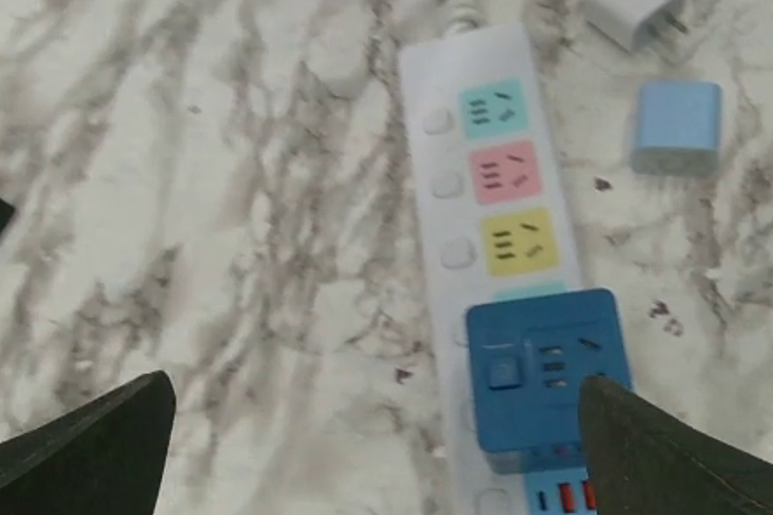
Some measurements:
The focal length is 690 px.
For the slowest grab of the square blue plug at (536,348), should the gripper parked at the right or left edge of the picture be used? Answer: Left.
Measuring sideways from the square blue plug, which edge of the frame, right or left, could a ruler reach in the shortest distance? Answer: Right.
